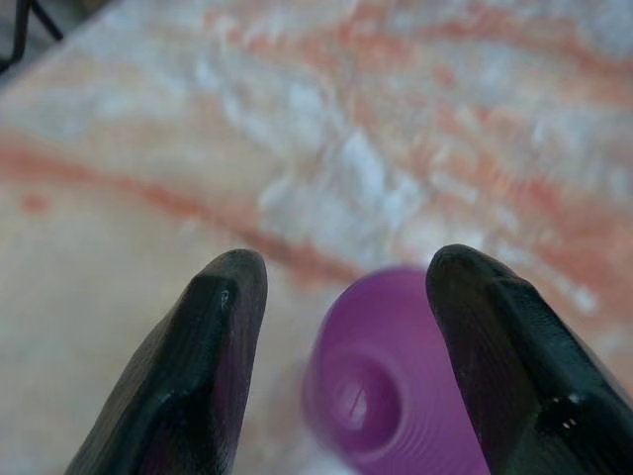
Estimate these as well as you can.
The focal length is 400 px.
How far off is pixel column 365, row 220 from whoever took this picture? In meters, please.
Depth: 0.241 meters.
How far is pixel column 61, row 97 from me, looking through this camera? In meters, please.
About 0.235 meters.
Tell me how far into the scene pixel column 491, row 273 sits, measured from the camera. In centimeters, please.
Looks like 8.0 centimeters.
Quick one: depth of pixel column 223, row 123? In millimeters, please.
Depth: 253 millimeters.
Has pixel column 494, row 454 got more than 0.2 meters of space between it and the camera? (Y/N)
N
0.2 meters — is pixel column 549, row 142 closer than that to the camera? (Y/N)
N
